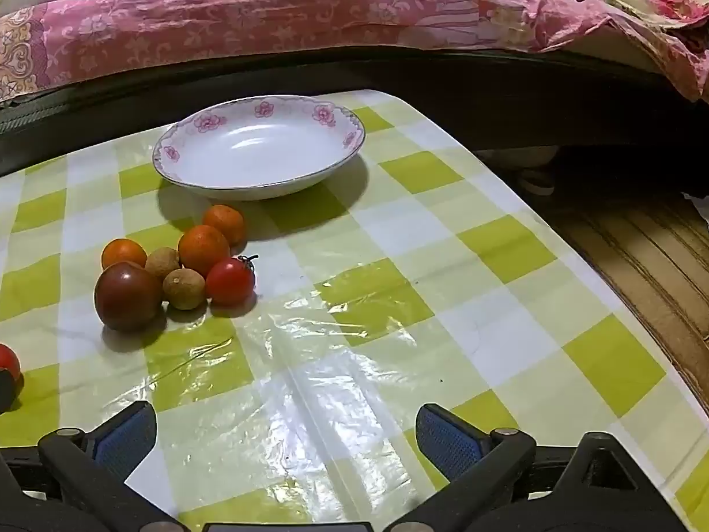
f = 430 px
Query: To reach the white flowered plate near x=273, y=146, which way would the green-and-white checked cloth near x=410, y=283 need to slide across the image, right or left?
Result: Left
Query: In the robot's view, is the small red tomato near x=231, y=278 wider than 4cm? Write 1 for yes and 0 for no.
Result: 0
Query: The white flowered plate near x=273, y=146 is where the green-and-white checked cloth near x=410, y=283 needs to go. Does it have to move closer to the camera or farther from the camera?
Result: Farther
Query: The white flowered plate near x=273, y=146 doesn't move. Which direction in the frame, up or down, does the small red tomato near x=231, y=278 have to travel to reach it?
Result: Up
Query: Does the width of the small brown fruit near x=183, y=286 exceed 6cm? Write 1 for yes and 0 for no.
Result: 0
